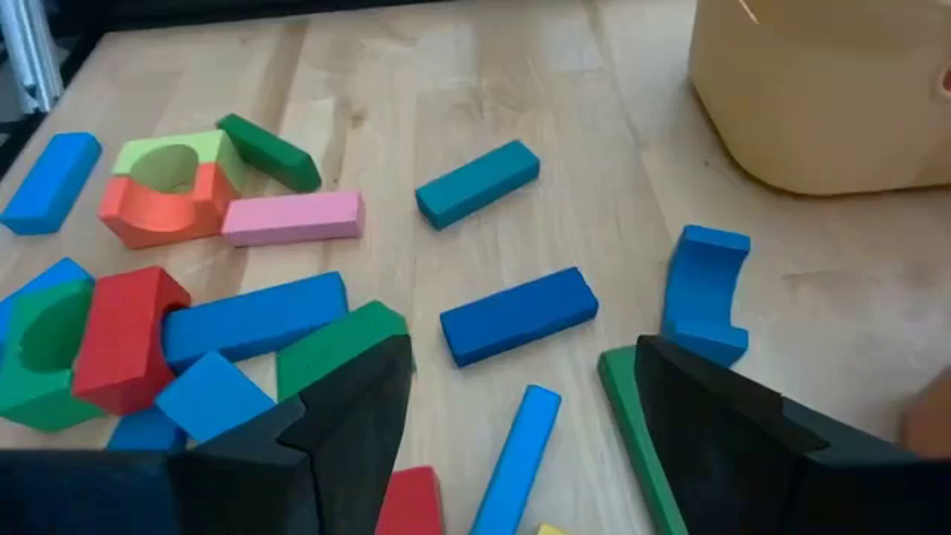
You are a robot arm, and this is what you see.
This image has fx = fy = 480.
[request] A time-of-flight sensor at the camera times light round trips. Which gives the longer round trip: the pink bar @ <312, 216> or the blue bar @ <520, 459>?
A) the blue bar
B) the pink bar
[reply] B
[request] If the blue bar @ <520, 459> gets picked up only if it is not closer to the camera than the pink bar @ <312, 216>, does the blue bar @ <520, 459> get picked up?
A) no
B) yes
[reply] A
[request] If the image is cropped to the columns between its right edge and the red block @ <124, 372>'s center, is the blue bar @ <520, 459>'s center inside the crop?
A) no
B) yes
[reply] B
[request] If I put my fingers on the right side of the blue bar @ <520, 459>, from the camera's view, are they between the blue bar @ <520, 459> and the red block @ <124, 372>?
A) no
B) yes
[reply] A
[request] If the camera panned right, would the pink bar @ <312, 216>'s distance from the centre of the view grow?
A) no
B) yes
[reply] B
